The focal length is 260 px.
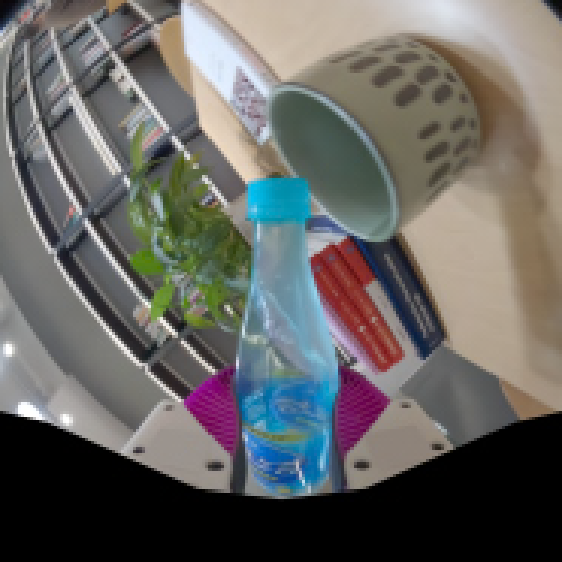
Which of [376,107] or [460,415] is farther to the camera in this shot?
[460,415]

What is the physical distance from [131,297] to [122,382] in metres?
0.908

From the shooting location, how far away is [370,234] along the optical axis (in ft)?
0.439

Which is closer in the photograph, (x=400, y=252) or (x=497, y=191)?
(x=497, y=191)

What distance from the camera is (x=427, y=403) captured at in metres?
1.789

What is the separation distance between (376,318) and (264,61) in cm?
33.6

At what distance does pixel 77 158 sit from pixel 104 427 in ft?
8.279

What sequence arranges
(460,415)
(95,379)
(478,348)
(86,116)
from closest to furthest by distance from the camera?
(478,348) → (86,116) → (460,415) → (95,379)

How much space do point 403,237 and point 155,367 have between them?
2068 mm

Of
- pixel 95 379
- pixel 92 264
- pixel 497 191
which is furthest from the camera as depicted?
pixel 95 379

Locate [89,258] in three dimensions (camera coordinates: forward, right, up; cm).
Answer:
(168.5, -152.7, 14.4)

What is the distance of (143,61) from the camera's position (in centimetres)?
137.4

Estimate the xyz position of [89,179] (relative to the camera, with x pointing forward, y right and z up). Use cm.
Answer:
(152.6, -150.0, 74.6)

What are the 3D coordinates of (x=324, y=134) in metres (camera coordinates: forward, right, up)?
(0.147, 0.028, 0.092)

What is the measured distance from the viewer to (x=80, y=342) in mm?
1847

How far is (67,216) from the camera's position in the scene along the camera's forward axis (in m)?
1.406

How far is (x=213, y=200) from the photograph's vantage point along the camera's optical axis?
1708mm

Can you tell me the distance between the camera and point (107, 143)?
4.382 feet

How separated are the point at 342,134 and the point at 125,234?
2010 millimetres

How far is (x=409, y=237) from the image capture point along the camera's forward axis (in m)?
0.262

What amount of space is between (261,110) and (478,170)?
0.268 metres

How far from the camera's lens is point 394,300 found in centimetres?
30.2

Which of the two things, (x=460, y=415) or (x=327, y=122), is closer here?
(x=327, y=122)
